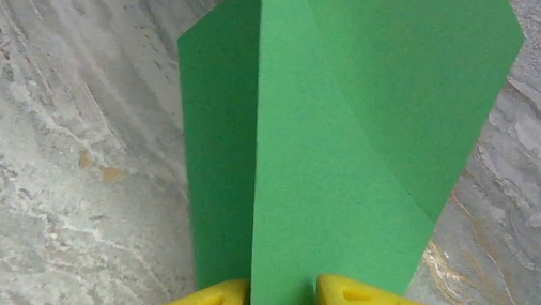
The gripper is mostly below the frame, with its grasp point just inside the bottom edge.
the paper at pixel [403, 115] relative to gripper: Right by 3.6 centimetres, up by 2.5 centimetres and forward by 4.6 centimetres
